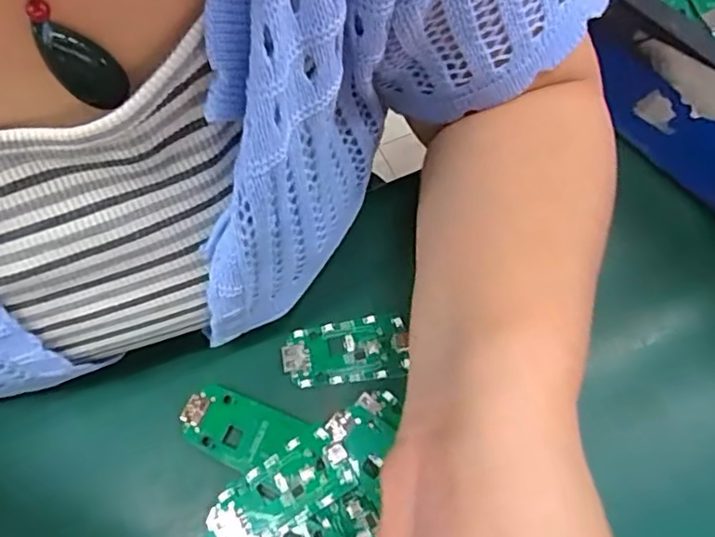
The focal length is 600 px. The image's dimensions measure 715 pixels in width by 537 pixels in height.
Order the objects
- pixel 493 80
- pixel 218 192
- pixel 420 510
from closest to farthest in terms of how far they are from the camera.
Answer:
pixel 420 510, pixel 218 192, pixel 493 80

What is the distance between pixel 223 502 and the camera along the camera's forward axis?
27.1 cm

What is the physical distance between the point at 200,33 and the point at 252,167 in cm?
4.3

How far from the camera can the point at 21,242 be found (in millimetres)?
188

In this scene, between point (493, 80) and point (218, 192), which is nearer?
point (218, 192)

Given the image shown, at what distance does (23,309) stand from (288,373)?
0.425 feet

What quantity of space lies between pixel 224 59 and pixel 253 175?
0.036 m

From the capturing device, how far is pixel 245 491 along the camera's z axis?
0.896 ft

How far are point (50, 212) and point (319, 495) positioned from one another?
16.7 cm

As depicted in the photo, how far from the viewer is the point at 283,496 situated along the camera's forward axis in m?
0.272

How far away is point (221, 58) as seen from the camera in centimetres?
16.9

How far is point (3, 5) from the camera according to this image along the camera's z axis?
5.46 inches

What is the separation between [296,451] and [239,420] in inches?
1.22

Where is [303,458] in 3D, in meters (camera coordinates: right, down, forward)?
(-0.026, 0.085, 0.278)

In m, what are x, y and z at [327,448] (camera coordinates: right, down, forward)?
(-0.015, 0.081, 0.280)

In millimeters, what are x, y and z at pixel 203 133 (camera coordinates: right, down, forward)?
(-50, -44, 188)

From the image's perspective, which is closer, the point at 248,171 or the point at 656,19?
the point at 248,171

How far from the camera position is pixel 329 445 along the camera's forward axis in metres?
0.280

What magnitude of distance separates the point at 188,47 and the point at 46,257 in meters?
0.089

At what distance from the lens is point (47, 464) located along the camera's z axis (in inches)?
12.02

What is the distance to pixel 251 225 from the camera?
201 mm

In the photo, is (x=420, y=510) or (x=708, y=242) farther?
(x=708, y=242)

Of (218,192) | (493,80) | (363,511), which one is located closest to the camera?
(218,192)
